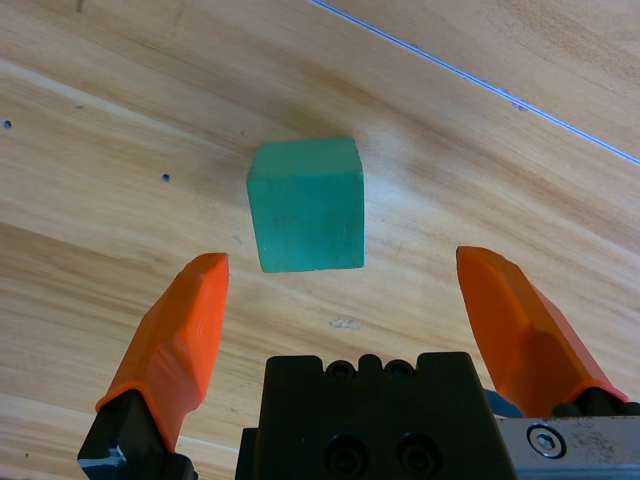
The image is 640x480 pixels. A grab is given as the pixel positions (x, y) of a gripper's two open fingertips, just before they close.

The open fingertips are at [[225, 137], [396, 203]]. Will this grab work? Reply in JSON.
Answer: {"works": true}

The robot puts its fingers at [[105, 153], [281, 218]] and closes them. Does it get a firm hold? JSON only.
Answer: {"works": false, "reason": "finger_hits_object"}

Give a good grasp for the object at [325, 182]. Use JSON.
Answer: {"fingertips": [[237, 197], [385, 186]]}

